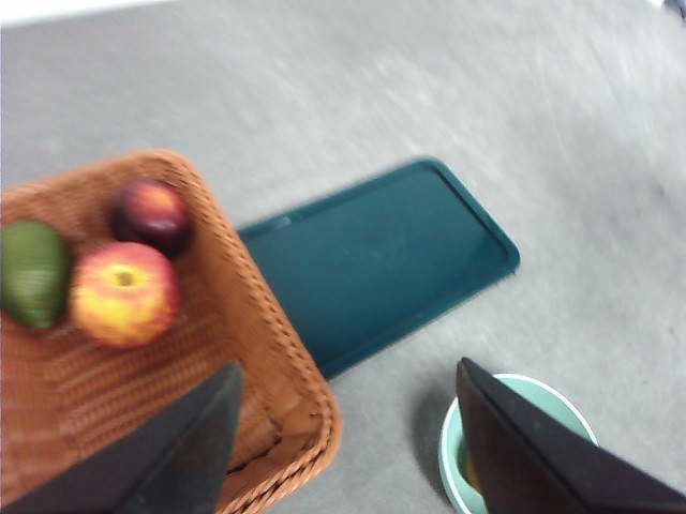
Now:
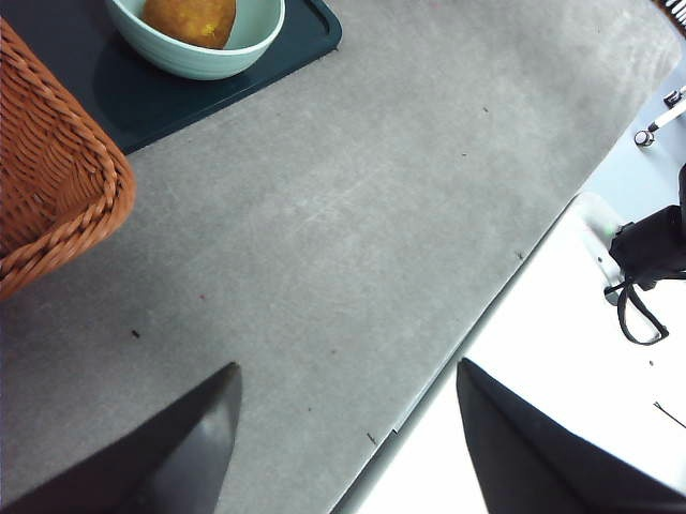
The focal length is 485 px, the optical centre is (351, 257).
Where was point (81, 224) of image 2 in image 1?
[303, 464]
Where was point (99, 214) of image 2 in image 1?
[315, 456]
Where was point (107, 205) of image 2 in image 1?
[322, 448]
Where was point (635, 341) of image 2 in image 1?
out of view
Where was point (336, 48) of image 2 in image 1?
[514, 273]
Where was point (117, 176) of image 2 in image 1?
[331, 422]
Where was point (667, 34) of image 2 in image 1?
out of view
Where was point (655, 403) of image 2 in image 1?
out of view
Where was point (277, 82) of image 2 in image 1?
[458, 309]
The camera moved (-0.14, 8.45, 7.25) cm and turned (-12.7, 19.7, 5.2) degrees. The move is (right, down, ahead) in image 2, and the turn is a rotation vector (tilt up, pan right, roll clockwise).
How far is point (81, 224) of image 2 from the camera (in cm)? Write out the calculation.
In image 1: (303, 464)
Lens distortion: small
With the camera's turn undone = (303, 464) rotated by (12.7, -19.7, -5.2) degrees = (146, 369)
Disparity in y = 369 - 224 = 145 px
Pixels from centre = 369 - 257 = 112 px
Depth = (focal length × move down - pixels from centre × move ahead) / disparity = (485 × 8.45 - 112 × 7.25) / 145 = (4098.25 - 812) / 145 = 3286.25 / 145 = 22.7 cm
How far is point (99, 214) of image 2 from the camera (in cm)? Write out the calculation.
In image 1: (315, 456)
Lens distortion: small
With the camera's turn undone = (315, 456) rotated by (12.7, -19.7, -5.2) degrees = (158, 359)
Disparity in y = 359 - 214 = 145 px
Pixels from centre = 359 - 257 = 102 px
Depth = (focal length × move down - pixels from centre × move ahead) / disparity = (485 × 8.45 - 102 × 7.25) / 145 = (4098.25 - 739.5) / 145 = 3358.75 / 145 = 23.2 cm
